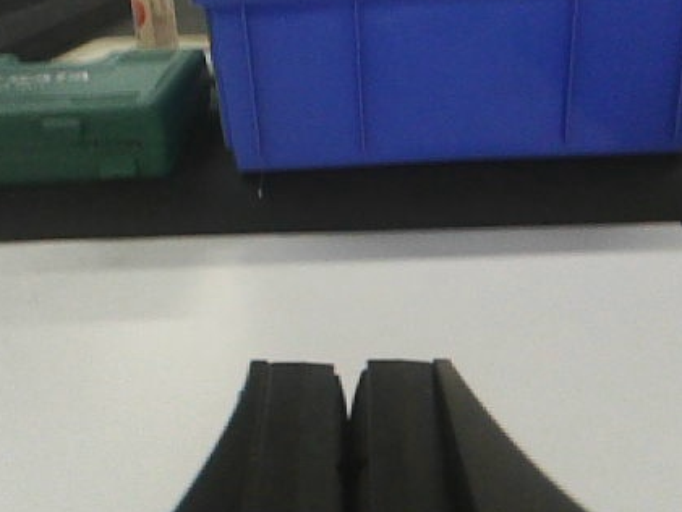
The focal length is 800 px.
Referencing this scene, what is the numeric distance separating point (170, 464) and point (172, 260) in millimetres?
273

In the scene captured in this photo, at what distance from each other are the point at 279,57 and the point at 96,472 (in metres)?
0.41

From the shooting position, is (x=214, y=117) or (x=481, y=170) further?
(x=214, y=117)

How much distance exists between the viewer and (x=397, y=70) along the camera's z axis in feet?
2.36

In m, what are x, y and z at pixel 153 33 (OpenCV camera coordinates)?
(-0.282, -0.335, 1.188)

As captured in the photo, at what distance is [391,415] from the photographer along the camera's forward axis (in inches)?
4.07

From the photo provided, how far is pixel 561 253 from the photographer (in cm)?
67.2

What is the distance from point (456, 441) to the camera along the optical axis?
9.7 centimetres

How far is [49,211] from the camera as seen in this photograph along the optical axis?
2.526 ft

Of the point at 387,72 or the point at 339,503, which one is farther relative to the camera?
the point at 387,72

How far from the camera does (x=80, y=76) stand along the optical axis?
0.86 m

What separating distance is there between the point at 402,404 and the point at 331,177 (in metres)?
0.67

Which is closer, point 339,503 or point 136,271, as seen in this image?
point 339,503

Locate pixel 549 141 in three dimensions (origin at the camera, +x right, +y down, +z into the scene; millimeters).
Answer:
(195, -107, 743)

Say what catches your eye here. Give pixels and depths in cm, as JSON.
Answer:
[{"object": "blue bin", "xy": [464, 46], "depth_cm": 70.7}]

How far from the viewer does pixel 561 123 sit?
734 millimetres

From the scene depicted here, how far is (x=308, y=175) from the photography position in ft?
2.54

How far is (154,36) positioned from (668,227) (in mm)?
809
